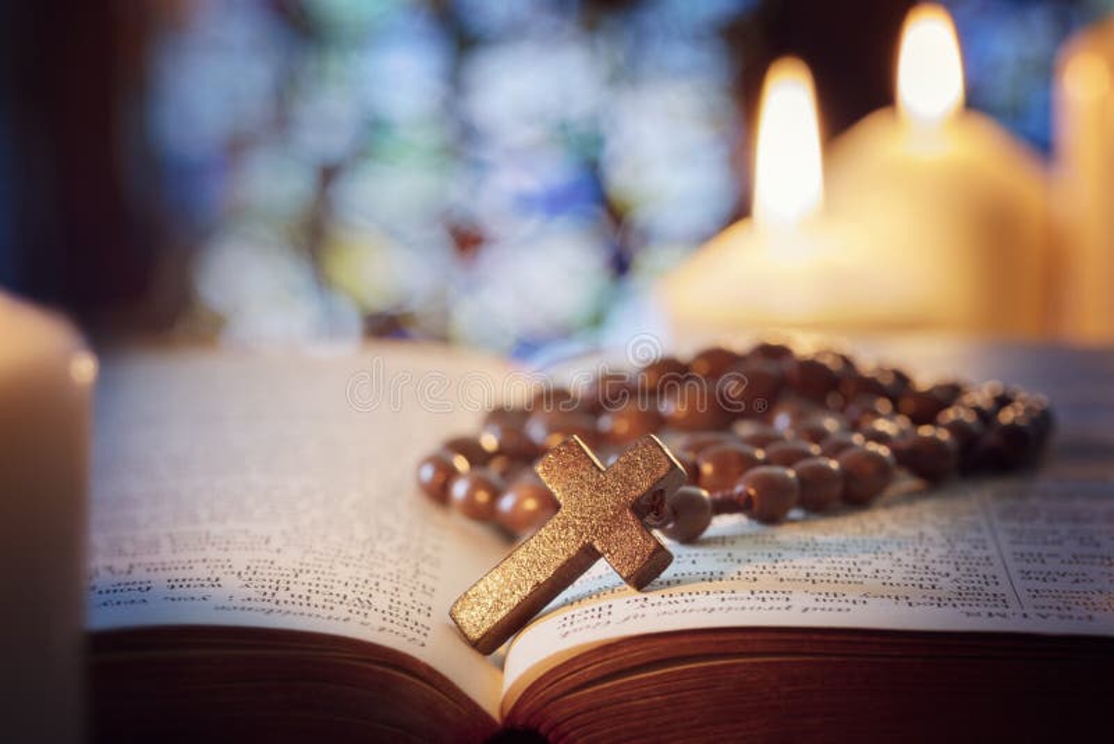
Q: Can I get the width of the gold glitter cross located at (573,538)? [millimeters] No need to be exact. Just the number.
A: 24
Q: How far apart, point to point, are the gold glitter cross located at (573,538) and the rosary bead located at (560,428)? [millimeters] No need to be exact. Just the number.
A: 66
Q: Is the gold glitter cross located at (573,538) bigger than the rosary bead located at (560,428), or the other way around?
A: gold glitter cross
Q: Guess how far the rosary bead located at (560,428) is from the lens. [millimeters] No need to be exact. Just the number.
A: 340
Q: I'm trying to tell which is farther from the camera, the rosary bead chain located at (745,438) or the gold glitter cross located at (573,538).
A: rosary bead chain
